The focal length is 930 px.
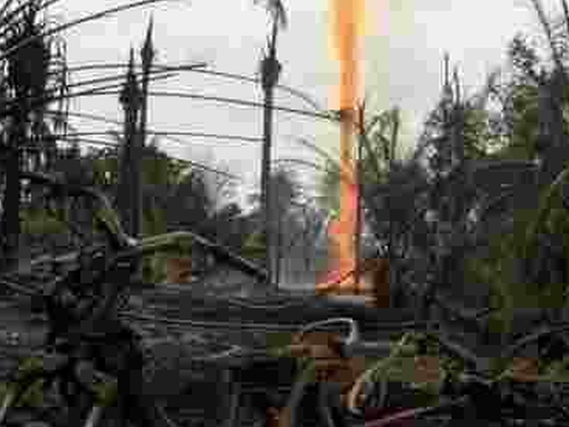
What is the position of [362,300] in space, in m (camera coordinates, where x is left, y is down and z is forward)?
(-1.51, 1.66, 17.97)

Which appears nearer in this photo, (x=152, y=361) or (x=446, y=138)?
(x=152, y=361)

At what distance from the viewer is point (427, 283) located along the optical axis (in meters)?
13.6

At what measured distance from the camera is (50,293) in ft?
8.64

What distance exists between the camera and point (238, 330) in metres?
3.76

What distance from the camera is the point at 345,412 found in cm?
391

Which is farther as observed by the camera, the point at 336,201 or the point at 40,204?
the point at 336,201

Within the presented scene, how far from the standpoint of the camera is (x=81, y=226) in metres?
3.06

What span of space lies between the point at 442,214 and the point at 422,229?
40 centimetres

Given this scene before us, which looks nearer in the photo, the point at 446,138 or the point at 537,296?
the point at 537,296

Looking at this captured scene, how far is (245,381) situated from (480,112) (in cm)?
1212

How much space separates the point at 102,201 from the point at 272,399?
1.36 m

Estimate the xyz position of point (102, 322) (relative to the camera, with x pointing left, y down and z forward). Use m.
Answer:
(0.50, 0.30, 2.64)

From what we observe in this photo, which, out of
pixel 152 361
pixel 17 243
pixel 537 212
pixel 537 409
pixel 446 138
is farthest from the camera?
pixel 446 138

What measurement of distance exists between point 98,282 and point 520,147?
42.0 ft

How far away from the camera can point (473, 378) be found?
787cm

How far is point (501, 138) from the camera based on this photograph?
72.1 ft

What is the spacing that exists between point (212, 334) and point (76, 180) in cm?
131

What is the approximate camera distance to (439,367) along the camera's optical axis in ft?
36.3

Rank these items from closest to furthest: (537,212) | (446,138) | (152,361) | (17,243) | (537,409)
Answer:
(152,361) < (537,409) < (537,212) < (17,243) < (446,138)

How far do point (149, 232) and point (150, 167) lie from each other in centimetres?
653

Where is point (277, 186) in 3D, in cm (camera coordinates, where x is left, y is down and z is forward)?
(24, -106, 3577)

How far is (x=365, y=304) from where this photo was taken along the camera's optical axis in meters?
16.4
